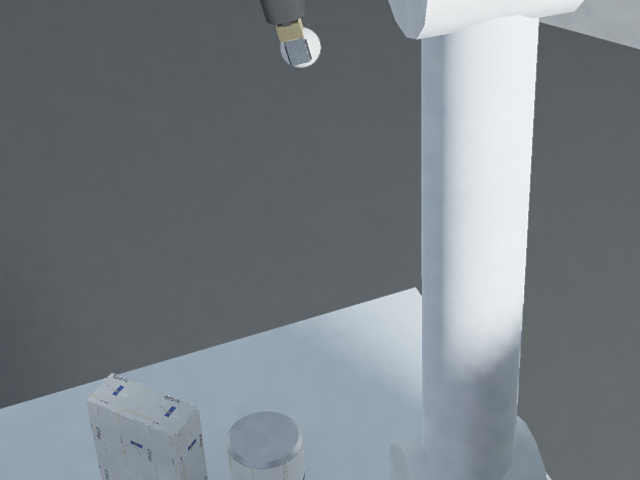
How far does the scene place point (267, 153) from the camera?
3331mm

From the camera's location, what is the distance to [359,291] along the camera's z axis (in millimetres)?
2922

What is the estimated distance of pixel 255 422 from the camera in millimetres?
1328

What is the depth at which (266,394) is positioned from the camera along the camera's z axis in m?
1.51

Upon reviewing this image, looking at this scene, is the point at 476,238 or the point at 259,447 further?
the point at 259,447

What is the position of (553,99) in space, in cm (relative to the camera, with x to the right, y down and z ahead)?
(59.3, -35.7, 347.5)

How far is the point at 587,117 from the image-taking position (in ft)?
11.18

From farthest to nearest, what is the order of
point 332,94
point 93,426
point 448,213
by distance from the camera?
point 332,94, point 93,426, point 448,213

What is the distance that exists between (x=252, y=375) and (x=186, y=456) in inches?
11.28

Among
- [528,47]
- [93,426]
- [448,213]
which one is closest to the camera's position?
[528,47]

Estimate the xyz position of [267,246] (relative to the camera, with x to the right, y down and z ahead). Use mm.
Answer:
(-117, 14, 3051)

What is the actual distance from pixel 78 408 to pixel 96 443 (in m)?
0.21

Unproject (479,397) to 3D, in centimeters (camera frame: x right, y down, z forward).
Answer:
(12.3, 12.1, 105.2)

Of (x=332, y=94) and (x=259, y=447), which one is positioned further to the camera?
(x=332, y=94)

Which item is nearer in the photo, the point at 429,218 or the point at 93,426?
the point at 429,218

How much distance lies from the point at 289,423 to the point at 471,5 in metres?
0.59

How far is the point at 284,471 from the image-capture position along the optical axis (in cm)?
129.9

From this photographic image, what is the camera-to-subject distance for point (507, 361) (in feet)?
3.42

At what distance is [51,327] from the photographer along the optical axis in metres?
2.87

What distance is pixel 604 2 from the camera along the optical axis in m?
3.63

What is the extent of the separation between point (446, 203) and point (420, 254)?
2063mm

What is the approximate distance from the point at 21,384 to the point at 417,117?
124.3 cm

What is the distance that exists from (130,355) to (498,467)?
1768mm
